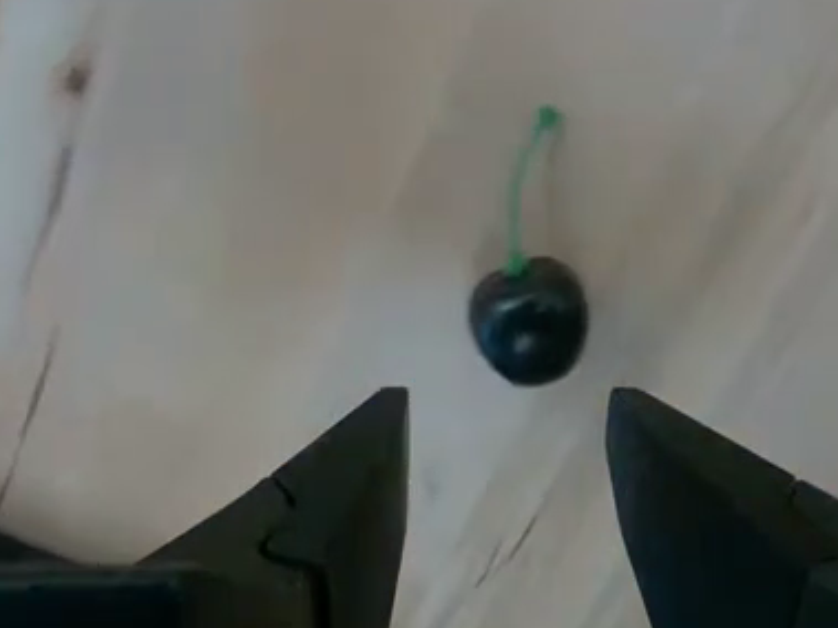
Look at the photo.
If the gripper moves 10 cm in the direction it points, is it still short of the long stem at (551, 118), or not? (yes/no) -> No
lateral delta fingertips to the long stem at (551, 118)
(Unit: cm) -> Right 0.9 cm
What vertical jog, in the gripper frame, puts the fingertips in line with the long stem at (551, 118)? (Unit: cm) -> Up 4.1 cm
